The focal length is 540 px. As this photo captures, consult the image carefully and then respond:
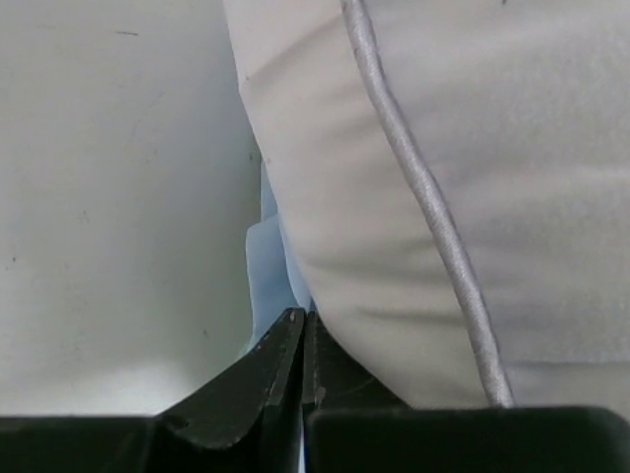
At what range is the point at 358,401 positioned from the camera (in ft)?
0.27

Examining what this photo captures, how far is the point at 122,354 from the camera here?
0.798 ft

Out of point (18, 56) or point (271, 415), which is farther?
point (18, 56)

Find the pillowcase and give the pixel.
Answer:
[267,255]

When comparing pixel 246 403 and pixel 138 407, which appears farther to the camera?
pixel 138 407

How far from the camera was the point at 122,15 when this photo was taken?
0.25 meters

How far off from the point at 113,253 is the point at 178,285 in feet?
0.11

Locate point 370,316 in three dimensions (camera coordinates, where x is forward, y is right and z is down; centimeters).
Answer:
(11.1, 1.2, 1.6)

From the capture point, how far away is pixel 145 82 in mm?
254

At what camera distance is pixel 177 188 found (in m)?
0.26

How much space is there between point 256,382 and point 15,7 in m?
0.21

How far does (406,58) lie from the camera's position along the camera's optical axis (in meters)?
0.10

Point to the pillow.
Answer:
(542,132)

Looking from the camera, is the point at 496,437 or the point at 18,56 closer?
the point at 496,437

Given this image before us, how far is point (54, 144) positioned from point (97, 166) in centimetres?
1.9

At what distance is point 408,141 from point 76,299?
18.7cm

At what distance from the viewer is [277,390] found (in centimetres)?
8.8

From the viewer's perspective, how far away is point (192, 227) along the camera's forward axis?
263 millimetres

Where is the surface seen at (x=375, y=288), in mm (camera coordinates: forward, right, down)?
(109, 12, 11)
